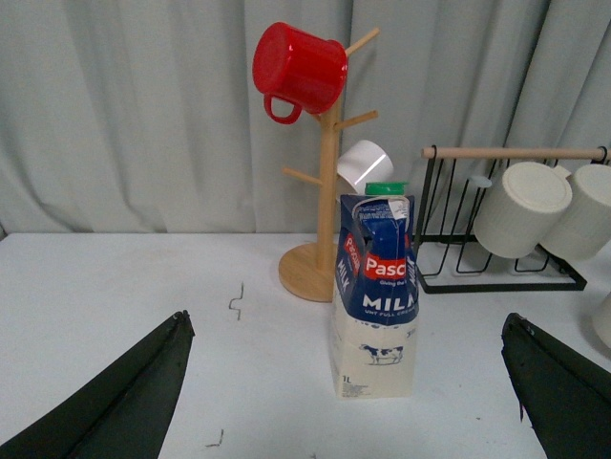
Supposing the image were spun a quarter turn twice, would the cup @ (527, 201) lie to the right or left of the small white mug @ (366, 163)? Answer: left
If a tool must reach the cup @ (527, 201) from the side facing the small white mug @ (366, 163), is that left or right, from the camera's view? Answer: left
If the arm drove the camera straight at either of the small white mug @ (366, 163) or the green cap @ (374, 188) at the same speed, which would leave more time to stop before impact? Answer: the small white mug
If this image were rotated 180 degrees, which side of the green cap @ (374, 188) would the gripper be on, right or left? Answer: right
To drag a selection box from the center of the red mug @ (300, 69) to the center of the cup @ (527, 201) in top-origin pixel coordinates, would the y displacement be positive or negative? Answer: positive
